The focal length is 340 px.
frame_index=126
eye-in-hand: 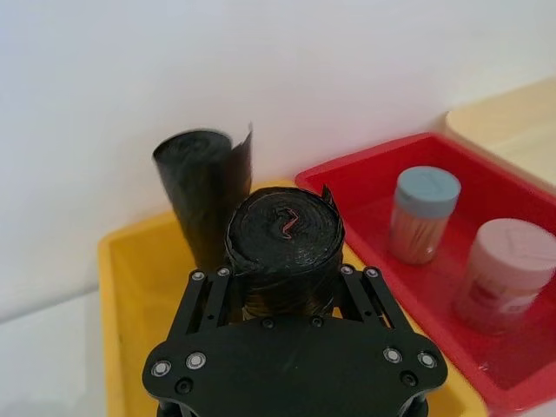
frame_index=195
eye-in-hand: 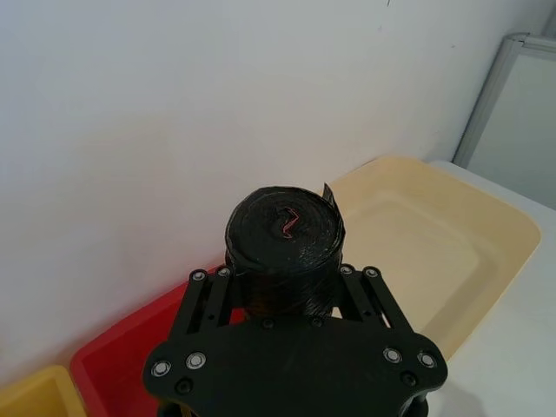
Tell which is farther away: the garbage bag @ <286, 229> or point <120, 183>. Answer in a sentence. Of the garbage bag @ <286, 229> and point <120, 183>, the one with the larger depth is point <120, 183>.
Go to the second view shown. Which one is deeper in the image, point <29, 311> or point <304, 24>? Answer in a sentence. Of point <304, 24> and point <29, 311>, the camera is farther from point <304, 24>.
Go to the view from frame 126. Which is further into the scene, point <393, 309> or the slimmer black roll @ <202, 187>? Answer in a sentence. Of point <393, 309> and the slimmer black roll @ <202, 187>, the camera is farther from the slimmer black roll @ <202, 187>.
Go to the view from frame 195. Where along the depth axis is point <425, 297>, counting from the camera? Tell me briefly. Point <425, 297> is at a depth of 17.5 inches.
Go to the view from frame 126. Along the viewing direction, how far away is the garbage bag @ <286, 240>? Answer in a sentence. The z-distance from the camera to the garbage bag @ <286, 240> is 5.5 inches.
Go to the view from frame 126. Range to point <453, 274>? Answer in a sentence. From where the picture was taken, point <453, 274> is about 12.7 inches away.
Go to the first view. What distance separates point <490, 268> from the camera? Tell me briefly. Point <490, 268> appears at a camera distance of 9.2 inches.
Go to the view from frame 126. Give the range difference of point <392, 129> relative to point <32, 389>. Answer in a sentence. The depth of point <392, 129> exceeds that of point <32, 389> by 5.7 inches.
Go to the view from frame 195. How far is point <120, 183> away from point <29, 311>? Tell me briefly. Point <120, 183> and point <29, 311> are 5.0 inches apart.
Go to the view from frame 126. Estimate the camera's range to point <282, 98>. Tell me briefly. Point <282, 98> lies at roughly 12.4 inches from the camera.
